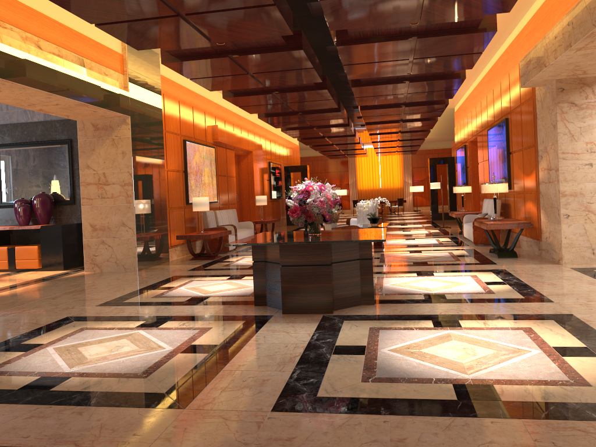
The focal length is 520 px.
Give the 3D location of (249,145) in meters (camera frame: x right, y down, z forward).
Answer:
(-1.54, -1.83, 16.52)

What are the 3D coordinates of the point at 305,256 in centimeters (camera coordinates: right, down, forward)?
(7, 54, 519)

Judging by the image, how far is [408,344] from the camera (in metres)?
4.02

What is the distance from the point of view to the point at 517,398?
289cm

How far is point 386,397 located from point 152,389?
1477 millimetres

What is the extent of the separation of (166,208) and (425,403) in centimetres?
827

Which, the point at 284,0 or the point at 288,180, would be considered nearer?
the point at 284,0

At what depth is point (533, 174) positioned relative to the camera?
8766 millimetres

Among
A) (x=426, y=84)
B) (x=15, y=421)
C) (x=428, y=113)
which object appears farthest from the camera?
(x=428, y=113)

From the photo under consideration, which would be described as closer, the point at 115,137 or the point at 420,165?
the point at 115,137

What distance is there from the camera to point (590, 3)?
527 cm

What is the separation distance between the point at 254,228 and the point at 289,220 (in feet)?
24.6

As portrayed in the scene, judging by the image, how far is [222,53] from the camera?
7586mm

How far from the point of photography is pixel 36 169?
34.7 feet

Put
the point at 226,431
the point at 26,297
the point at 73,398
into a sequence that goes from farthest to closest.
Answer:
the point at 26,297 → the point at 73,398 → the point at 226,431

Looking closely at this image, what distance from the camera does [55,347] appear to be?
4399mm

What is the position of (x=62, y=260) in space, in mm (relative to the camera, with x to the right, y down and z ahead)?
(-4412, 1079, 9666)

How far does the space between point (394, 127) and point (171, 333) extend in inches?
516

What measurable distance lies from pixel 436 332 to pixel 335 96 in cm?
835

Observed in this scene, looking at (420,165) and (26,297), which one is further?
(420,165)

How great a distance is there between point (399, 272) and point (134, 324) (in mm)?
4047

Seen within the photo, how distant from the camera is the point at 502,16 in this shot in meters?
9.04

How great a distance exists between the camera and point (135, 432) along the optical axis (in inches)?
106
